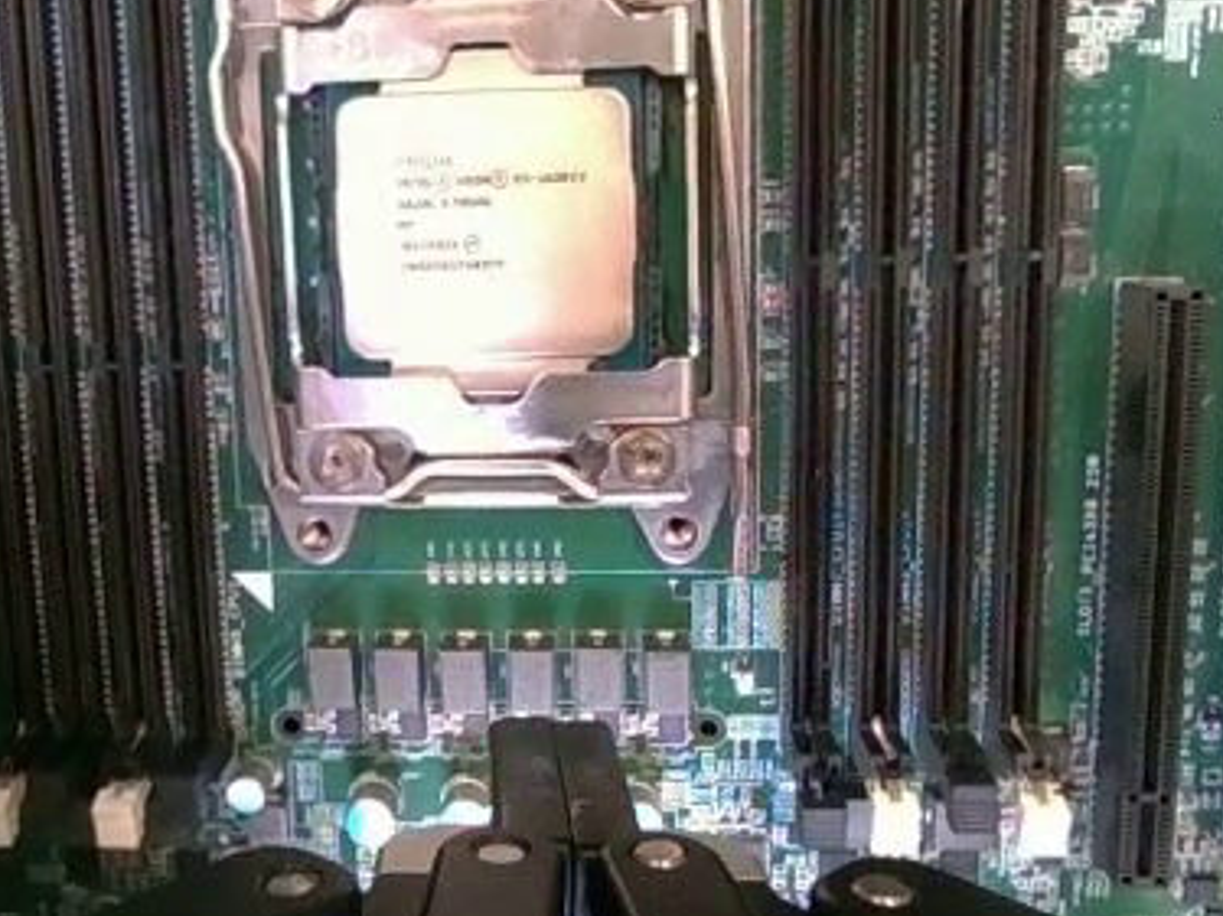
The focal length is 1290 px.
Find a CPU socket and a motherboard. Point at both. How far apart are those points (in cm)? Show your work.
CPU socket: pixel (487, 128), depth ≈ 18.3 cm
Motherboard: pixel (719, 180), depth ≈ 18.4 cm
Difference across the image ≈ 3.4 cm
Depth difference = 18.4 − 18.3 = 0.1 cm
Total distance = √(difference across the image² + depth difference²) = √(3.4² + 0.1²) = 3.4 cm
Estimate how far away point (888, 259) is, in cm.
18.3
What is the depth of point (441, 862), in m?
0.108
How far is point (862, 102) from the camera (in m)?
0.181
